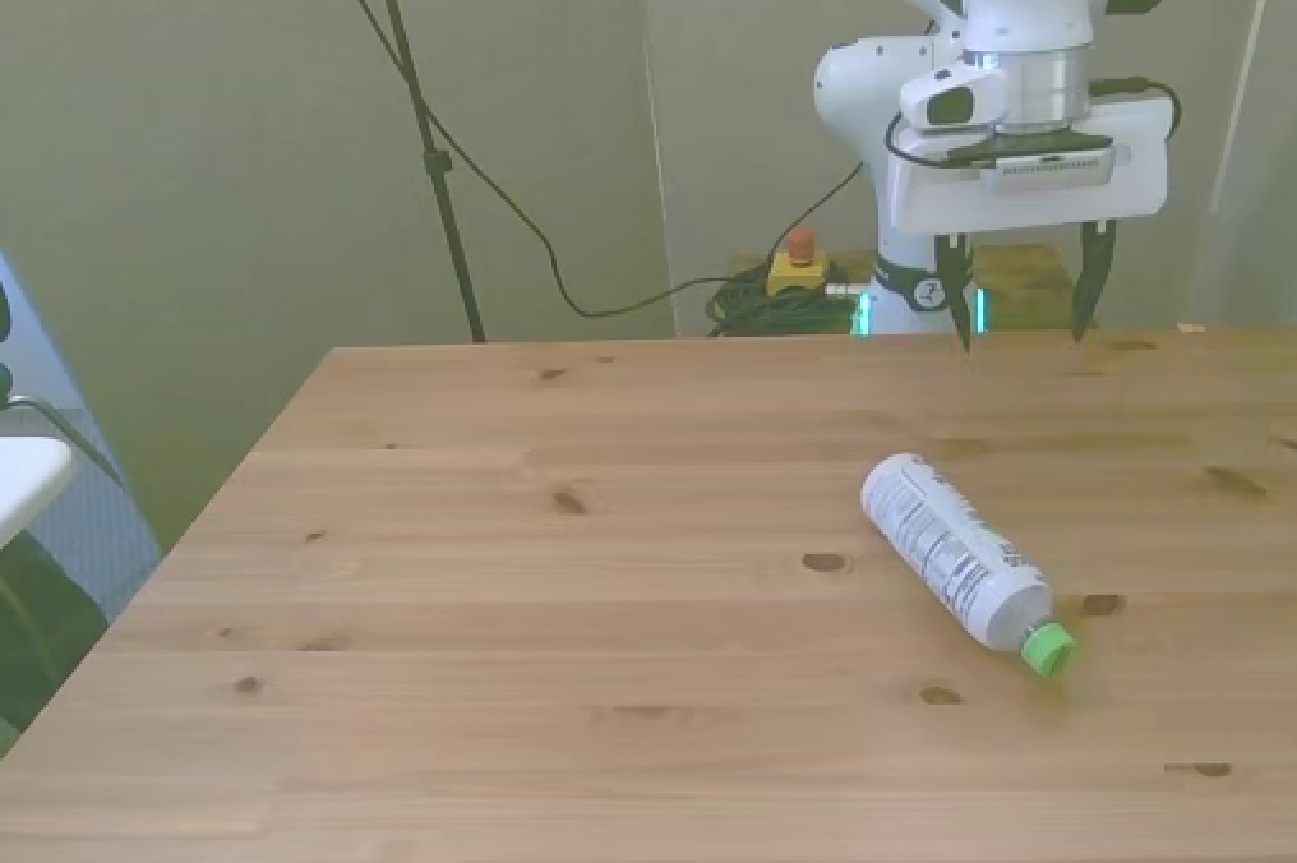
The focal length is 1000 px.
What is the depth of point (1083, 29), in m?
0.642
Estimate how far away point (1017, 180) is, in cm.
70.0
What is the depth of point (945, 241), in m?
0.727
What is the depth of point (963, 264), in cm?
73.5
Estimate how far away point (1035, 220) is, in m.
0.714
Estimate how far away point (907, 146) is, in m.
0.682
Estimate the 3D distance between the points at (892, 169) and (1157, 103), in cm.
18.8
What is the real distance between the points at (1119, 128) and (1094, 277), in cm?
11.0
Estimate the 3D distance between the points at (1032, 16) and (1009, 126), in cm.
6.9
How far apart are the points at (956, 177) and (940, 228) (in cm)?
3.7
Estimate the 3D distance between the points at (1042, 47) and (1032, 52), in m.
0.007
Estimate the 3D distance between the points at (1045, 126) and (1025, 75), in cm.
3.7
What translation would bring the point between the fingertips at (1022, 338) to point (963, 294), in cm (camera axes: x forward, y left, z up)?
-2.8, 5.1, 3.0
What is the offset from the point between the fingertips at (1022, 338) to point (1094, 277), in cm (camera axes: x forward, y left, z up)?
-3.4, -4.5, 4.3
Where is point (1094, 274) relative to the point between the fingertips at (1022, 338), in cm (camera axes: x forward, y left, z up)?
-3.5, -4.4, 4.5
